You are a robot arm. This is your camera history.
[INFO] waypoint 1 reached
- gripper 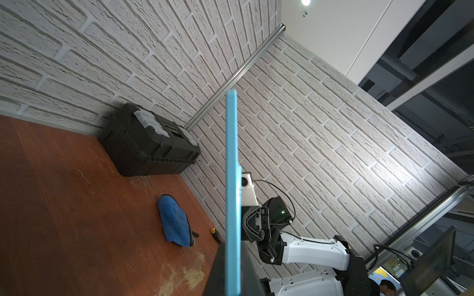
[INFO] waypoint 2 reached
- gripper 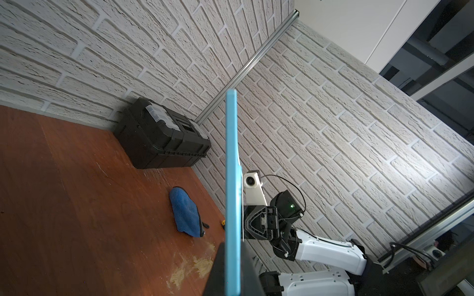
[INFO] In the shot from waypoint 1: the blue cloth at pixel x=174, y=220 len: 17 cm
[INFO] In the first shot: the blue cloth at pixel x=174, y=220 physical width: 8 cm
